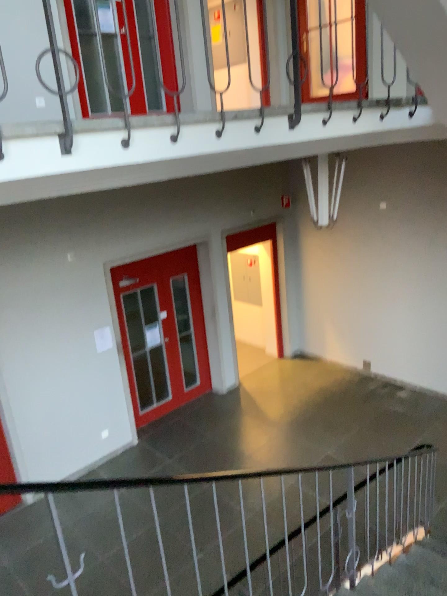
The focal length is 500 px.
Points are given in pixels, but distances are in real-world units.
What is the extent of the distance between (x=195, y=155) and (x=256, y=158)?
519mm

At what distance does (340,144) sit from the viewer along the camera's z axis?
3389 mm

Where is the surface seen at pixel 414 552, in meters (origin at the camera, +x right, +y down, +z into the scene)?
(1.50, 2.04, 3.91)

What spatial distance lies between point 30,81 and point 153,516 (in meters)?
1.80

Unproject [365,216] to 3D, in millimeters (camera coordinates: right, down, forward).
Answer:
(1402, -734, 4887)

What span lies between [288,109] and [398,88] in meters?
1.06

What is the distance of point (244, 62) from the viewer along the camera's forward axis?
262cm

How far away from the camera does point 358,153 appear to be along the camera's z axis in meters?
4.60

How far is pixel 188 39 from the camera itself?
7.75ft

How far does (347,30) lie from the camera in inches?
122

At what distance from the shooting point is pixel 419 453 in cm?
405

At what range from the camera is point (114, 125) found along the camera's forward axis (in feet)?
7.45

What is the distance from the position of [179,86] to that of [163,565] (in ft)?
8.05

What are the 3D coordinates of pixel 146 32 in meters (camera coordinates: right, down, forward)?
(-0.34, -1.15, 2.22)

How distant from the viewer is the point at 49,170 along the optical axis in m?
2.12

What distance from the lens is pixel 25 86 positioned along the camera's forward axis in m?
1.93

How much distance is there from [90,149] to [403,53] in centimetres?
162
